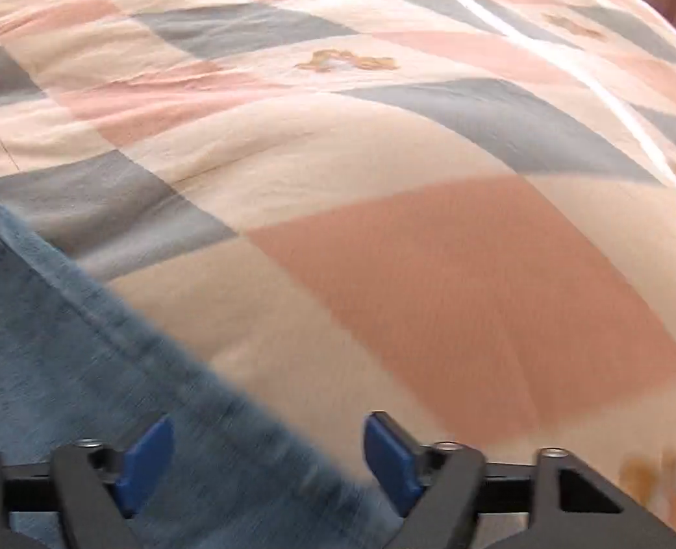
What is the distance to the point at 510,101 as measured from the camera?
298mm

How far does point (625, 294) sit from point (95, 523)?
0.25m

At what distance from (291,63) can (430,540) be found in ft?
1.18

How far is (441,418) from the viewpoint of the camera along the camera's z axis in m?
0.19

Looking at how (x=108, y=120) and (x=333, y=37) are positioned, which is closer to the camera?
(x=108, y=120)

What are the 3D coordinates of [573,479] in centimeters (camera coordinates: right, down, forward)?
(4.8, 3.9, 8.1)

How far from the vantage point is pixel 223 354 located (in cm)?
20.6

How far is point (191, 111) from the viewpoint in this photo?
12.04 inches

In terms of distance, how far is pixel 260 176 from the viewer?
25.1 cm

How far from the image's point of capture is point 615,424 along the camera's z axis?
7.64 inches

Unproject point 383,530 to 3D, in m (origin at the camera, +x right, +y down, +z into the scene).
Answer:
(0.020, 0.095, 0.163)

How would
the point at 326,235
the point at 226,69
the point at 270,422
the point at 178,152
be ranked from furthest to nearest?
the point at 226,69
the point at 178,152
the point at 326,235
the point at 270,422

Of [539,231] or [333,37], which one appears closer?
[539,231]

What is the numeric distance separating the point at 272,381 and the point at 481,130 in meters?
0.18

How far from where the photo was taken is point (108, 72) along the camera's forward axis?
35.5 centimetres

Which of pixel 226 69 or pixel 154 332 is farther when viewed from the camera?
pixel 226 69

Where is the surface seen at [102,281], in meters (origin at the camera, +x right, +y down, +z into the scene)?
(-0.121, 0.002, 0.228)

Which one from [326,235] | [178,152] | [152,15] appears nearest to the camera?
[326,235]

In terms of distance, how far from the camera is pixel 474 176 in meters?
0.24

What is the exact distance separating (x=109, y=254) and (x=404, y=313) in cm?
15.5

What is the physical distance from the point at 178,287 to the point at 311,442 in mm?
97

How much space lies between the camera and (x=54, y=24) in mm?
407

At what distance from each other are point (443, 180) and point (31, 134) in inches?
11.48
